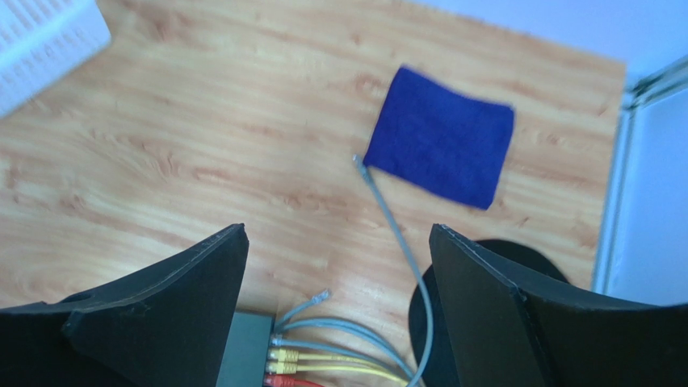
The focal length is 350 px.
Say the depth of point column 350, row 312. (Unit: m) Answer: 0.440 metres.
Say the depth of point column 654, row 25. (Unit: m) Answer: 0.444 metres.
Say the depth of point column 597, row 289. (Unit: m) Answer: 0.454 metres.
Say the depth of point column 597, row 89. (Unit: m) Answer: 0.500 metres.
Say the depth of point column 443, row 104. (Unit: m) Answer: 0.482 metres.
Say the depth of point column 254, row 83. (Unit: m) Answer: 0.488 metres.
